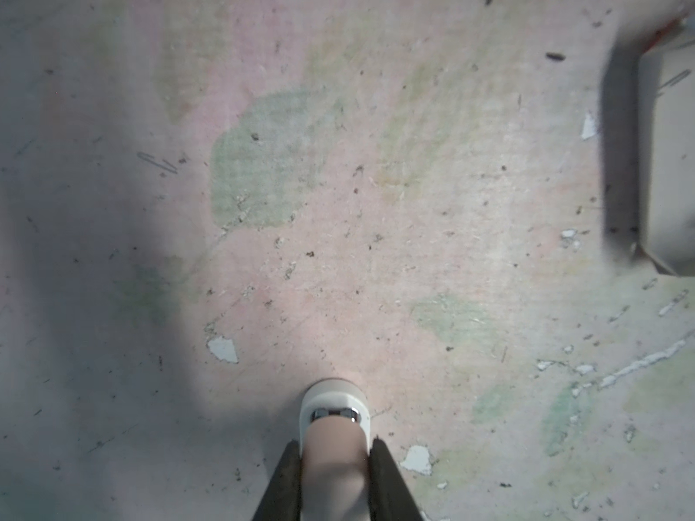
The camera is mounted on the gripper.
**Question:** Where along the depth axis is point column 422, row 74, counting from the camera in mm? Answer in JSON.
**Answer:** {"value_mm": 88}

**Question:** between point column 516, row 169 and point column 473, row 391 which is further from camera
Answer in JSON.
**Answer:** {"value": "point column 473, row 391"}

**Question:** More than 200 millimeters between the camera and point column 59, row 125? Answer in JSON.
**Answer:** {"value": false}

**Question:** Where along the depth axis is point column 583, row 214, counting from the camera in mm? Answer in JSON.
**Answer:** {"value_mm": 100}

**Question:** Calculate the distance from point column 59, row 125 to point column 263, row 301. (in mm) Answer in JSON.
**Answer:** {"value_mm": 78}

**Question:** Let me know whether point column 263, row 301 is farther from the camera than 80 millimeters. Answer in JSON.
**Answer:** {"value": true}

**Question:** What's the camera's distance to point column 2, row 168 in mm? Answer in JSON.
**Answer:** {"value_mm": 88}

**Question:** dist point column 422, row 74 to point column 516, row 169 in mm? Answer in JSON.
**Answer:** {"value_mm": 40}

